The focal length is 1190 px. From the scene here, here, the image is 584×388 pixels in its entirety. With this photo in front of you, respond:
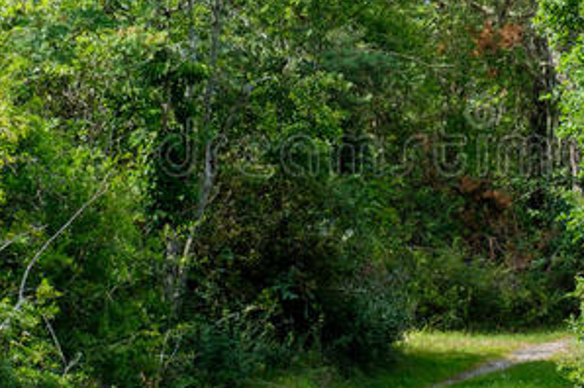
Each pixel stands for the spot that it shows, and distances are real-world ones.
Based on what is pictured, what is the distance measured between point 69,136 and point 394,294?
906cm

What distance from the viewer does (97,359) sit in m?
13.3

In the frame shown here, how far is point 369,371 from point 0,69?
10.0 m

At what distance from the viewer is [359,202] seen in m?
20.4

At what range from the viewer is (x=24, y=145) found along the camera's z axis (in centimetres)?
1263

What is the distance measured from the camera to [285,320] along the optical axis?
19938mm

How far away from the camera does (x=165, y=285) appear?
16.4 meters

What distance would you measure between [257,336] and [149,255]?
4.79m

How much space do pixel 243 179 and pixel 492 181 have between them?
16.2 metres

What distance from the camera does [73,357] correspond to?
13013 millimetres

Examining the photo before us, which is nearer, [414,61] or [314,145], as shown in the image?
[314,145]

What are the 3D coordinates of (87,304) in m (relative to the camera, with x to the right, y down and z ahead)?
(-2.25, 1.22, 13.46)

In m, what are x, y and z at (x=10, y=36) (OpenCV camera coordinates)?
(-3.47, -1.96, 14.97)

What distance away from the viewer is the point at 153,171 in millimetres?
16397

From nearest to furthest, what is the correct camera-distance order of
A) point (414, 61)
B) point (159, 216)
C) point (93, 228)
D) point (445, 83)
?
point (93, 228) < point (159, 216) < point (414, 61) < point (445, 83)

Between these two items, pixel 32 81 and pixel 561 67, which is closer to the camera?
pixel 32 81

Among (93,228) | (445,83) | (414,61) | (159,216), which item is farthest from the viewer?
(445,83)

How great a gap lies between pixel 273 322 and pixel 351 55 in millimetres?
4894

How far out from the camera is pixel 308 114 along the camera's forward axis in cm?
1852

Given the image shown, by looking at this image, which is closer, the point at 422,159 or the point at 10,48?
the point at 10,48

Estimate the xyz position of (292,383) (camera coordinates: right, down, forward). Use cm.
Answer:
(3, 292, 1862)

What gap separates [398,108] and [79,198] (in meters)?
17.6

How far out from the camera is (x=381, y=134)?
30314mm
